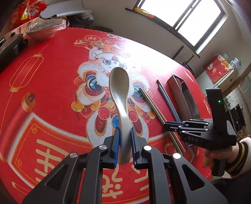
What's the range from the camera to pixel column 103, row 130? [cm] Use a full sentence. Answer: From the lens, pixel column 103, row 130 is about 16.8 cm away.
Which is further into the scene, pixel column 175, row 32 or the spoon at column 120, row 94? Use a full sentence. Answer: Of pixel column 175, row 32 and the spoon at column 120, row 94, the one sitting further away is pixel column 175, row 32.
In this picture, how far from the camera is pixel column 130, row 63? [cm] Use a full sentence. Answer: From where the picture was taken, pixel column 130, row 63 is about 32.6 cm away.
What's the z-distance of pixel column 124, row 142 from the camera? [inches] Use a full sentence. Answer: Pixel column 124, row 142 appears at a camera distance of 4.2 in.
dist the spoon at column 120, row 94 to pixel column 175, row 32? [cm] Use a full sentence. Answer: The vector from the spoon at column 120, row 94 to pixel column 175, row 32 has a length of 163.0 cm.
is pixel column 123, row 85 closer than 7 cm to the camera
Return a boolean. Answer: False
